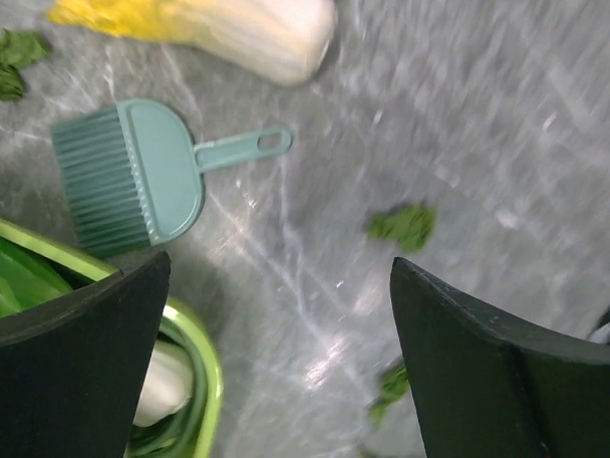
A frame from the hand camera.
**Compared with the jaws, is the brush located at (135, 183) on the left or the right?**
With respect to the fingers, the brush is located on the left.

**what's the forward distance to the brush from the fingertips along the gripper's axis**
Projected onto the approach axis, the distance from the fingertips to the brush comes to 5.8 inches.

